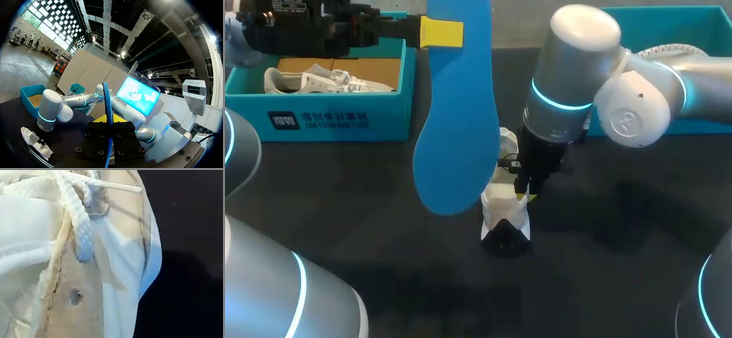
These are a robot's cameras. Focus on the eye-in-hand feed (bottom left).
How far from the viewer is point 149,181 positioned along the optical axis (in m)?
0.17

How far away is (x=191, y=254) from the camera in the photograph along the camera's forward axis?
0.15 metres

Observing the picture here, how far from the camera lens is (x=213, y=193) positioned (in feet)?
0.52

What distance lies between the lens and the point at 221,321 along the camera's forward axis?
133 millimetres

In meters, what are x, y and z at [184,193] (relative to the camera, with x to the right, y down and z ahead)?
(0.072, -0.066, 0.163)

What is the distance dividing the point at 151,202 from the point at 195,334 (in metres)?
0.13

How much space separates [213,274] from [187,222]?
2.11 inches

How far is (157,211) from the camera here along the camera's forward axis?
164 mm

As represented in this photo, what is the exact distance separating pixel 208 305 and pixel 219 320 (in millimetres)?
19

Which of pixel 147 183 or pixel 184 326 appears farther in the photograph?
pixel 147 183

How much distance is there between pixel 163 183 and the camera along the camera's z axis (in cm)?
16.9

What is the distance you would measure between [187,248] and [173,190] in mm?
62

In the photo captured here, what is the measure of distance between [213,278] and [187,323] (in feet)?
0.16

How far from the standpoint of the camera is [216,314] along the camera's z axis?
5.33 inches

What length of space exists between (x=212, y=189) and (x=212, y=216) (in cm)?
3.4

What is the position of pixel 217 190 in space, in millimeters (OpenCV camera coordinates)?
(111, -77, 158)

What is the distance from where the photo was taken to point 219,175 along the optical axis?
161mm

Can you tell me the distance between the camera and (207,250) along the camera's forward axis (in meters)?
0.15

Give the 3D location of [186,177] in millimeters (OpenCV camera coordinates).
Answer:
(78, -87, 166)
